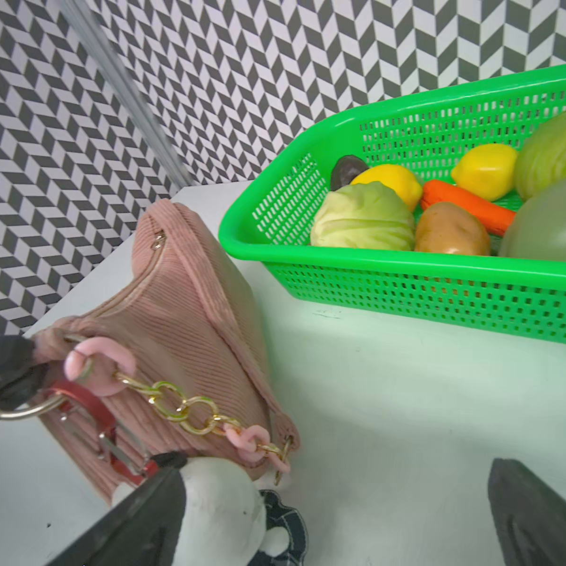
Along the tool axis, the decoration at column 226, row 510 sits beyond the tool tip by 15mm.
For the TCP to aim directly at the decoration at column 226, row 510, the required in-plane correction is 37mm to the left and 43mm down.
